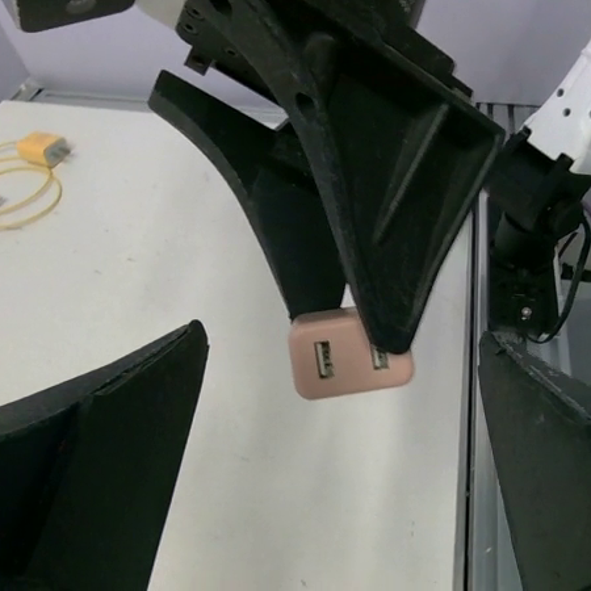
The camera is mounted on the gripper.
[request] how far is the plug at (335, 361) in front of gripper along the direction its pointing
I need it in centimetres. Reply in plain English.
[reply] Along where the gripper points, the separation between its tips and the plug at (335, 361) is 0.5 centimetres.
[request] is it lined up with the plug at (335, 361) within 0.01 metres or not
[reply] No.
